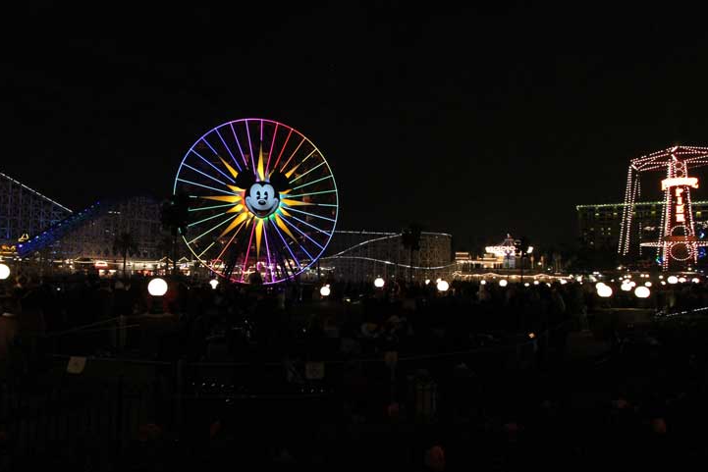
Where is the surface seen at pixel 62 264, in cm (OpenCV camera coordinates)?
(-2648, 258, 5184)

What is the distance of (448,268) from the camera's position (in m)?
80.2

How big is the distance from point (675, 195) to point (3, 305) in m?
69.4

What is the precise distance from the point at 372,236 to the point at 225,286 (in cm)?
5584

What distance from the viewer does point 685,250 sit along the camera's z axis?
65365mm

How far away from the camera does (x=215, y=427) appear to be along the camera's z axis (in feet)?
13.0

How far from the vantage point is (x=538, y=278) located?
6310 centimetres

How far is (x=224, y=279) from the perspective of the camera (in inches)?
856

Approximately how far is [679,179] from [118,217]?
58.5m

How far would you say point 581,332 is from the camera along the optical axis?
1684cm

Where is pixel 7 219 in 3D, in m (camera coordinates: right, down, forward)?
(-39.72, -1.93, 64.96)

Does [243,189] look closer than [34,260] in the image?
Yes

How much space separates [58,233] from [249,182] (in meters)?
42.5

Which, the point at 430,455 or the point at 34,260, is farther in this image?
the point at 34,260

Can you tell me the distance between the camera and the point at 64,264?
52.1m

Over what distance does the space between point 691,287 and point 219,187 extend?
829 inches

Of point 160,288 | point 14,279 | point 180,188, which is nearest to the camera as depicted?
point 160,288

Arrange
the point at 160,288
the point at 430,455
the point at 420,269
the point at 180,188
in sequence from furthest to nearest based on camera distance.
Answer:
the point at 420,269 > the point at 180,188 > the point at 160,288 > the point at 430,455

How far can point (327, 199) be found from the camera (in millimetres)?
24178

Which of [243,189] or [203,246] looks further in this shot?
[203,246]

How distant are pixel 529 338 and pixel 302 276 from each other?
3245cm

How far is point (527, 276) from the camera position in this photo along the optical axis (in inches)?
2921

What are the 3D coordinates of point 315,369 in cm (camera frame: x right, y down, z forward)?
(-41, 142, 628)
